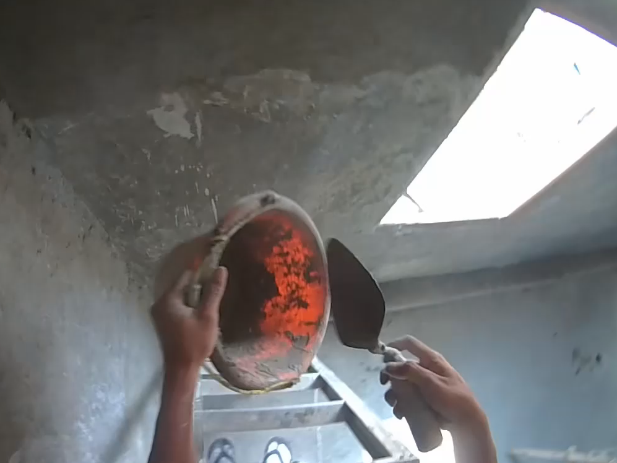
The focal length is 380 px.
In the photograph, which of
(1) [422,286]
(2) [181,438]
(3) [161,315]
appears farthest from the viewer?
(1) [422,286]

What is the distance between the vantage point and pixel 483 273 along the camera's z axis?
2.50 meters

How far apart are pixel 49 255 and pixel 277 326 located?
1.636 feet

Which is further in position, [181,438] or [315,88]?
[315,88]

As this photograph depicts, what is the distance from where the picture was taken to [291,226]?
2.056 ft

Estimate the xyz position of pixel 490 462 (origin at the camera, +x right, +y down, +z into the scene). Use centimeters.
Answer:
(23.2, 25.2, 35.1)

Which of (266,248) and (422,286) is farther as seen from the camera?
(422,286)

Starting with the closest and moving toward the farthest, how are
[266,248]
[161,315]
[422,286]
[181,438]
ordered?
1. [181,438]
2. [161,315]
3. [266,248]
4. [422,286]

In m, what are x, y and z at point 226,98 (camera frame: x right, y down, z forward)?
(-0.148, -0.261, 0.697)

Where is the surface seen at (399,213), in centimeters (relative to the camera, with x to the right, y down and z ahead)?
(38.4, -8.0, 157.0)

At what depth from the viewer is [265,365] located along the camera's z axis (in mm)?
562

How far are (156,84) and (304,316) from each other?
1.609 ft

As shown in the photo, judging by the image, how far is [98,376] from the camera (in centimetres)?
88.2

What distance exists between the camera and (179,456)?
0.34 m

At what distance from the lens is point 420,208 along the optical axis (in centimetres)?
159.2

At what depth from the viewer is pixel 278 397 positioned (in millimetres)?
2105

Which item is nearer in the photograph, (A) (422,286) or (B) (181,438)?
(B) (181,438)

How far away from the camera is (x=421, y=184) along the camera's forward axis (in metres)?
1.61

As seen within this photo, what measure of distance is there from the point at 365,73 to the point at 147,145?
484mm

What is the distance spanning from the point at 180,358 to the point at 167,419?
7.1 cm

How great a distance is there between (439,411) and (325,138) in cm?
66.3

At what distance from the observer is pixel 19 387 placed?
46.4 centimetres

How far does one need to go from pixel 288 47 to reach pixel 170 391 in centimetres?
56.5
